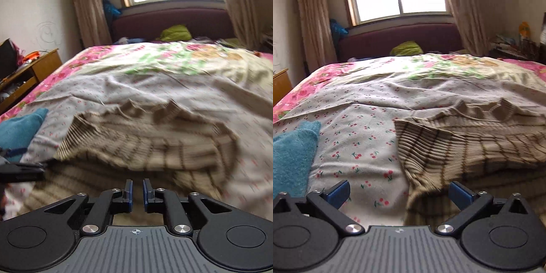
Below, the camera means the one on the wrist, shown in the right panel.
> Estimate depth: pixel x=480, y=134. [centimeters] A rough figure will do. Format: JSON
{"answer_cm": 25}
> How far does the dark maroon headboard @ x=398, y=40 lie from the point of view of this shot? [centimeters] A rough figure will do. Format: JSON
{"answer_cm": 173}
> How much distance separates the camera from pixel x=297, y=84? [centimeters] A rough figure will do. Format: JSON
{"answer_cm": 166}
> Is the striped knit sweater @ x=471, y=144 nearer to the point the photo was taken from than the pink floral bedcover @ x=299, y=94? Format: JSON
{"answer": true}
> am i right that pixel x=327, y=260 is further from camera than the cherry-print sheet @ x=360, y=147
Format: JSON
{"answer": false}
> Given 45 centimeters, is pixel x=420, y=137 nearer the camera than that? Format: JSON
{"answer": true}
